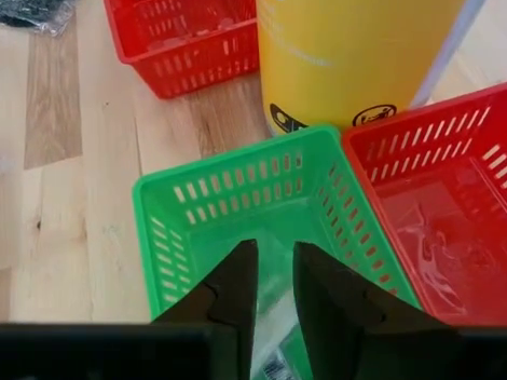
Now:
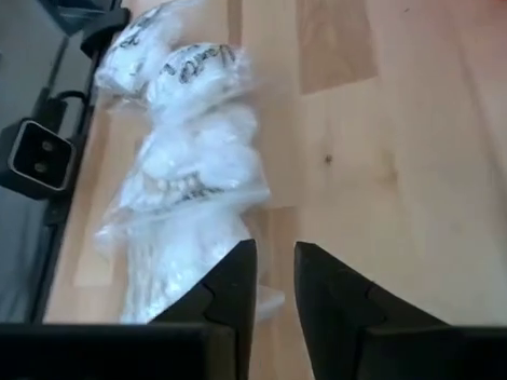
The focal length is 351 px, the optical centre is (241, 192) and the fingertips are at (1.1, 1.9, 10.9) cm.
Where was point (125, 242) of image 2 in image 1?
out of view
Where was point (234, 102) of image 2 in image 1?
out of view
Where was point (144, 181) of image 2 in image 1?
out of view
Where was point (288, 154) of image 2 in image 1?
[8, 223]
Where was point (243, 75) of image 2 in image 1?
out of view
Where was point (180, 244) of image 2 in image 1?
out of view
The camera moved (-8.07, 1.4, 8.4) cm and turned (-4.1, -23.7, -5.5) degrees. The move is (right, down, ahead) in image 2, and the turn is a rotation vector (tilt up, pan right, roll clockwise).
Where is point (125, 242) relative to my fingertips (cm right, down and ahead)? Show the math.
In image 1: out of view, so can't triangulate
Depth by eye ~ 21.1 cm
Right of the camera = (x - centre x) * depth / focal length = (125 - 241) * 21.1 / 351 = -7.0 cm
Down from the camera = (y - centre y) * depth / focal length = (242 - 192) * 21.1 / 351 = 3.0 cm
From the fingertips = (right, down, depth) - fingertips = (-7.0, 3.0, 21.1) - (1.1, 1.9, 10.9) = (-8.1, 1.1, 10.2) cm
Between the fingers? no
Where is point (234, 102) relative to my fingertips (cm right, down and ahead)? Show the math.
In image 1: out of view, so can't triangulate
Depth by eye ~ 21.4 cm
Right of the camera = (x - centre x) * depth / focal length = (234 - 241) * 21.4 / 351 = -0.4 cm
Down from the camera = (y - centre y) * depth / focal length = (102 - 192) * 21.4 / 351 = -5.5 cm
From the fingertips = (right, down, depth) - fingertips = (-0.4, -5.5, 21.4) - (1.1, 1.9, 10.9) = (-1.5, -7.4, 10.5) cm
Between the fingers? no
